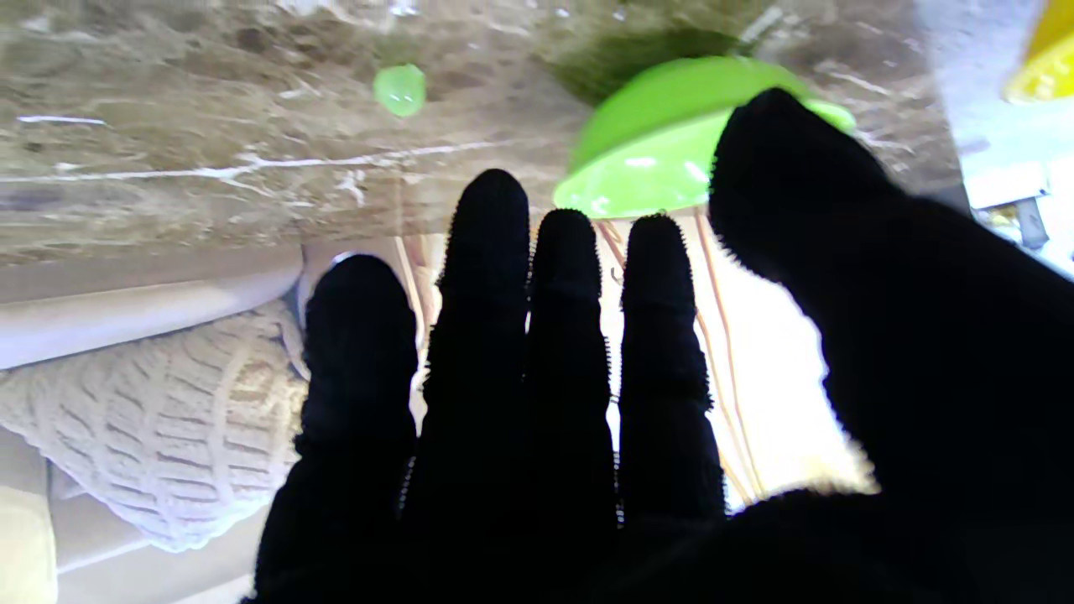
Query: Does the green candy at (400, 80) measure under 10mm across? (yes/no)
Result: No
Query: If the robot picked up the green candy, which horizontal direction would it need to carry it to reach the green dish at (650, 135)?
Result: Right
